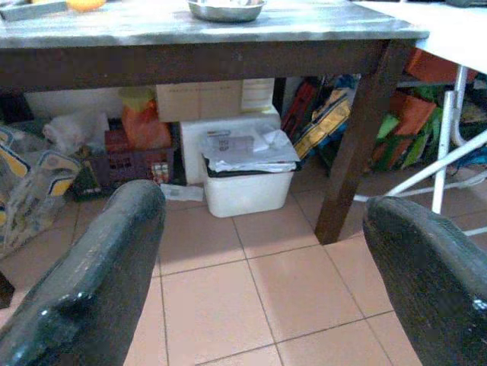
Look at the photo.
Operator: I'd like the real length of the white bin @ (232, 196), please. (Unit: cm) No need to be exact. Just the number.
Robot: 29
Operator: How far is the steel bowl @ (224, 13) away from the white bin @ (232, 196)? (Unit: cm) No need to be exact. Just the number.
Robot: 62
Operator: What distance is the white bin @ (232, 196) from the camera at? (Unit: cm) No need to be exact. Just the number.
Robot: 106
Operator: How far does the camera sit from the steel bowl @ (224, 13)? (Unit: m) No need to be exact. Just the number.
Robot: 0.54
